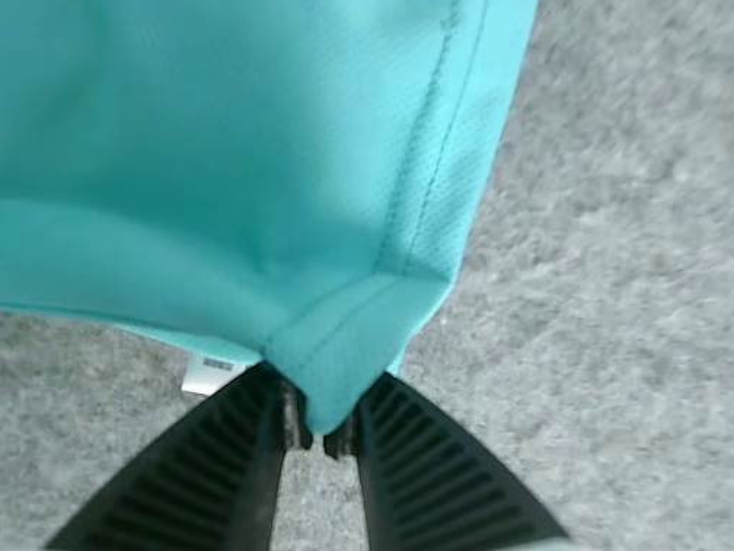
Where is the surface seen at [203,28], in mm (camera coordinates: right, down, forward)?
(-36, -55, 146)

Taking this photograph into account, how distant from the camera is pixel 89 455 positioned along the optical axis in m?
0.183

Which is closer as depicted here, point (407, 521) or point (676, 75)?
point (407, 521)

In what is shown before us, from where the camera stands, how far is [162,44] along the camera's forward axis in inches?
5.81

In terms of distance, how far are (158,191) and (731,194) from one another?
14.8 centimetres

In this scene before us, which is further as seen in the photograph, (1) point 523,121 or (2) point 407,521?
(1) point 523,121

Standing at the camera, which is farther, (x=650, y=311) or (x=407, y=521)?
(x=650, y=311)

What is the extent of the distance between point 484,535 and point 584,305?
108 millimetres

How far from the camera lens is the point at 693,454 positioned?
0.625 ft

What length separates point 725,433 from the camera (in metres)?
0.189

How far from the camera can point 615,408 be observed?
0.617 feet

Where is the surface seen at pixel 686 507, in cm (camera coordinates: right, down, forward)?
(9.2, 6.7, 19.3)

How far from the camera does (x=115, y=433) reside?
0.182 m

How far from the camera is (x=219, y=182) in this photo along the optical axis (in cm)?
15.1

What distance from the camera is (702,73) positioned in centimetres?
16.9

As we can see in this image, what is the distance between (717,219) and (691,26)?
2.02 inches

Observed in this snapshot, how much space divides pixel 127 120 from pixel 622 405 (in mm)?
150

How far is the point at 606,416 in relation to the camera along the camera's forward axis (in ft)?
0.618

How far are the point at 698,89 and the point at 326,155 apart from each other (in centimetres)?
10.1

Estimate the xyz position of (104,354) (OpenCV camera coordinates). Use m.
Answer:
(-0.069, 0.021, 0.177)
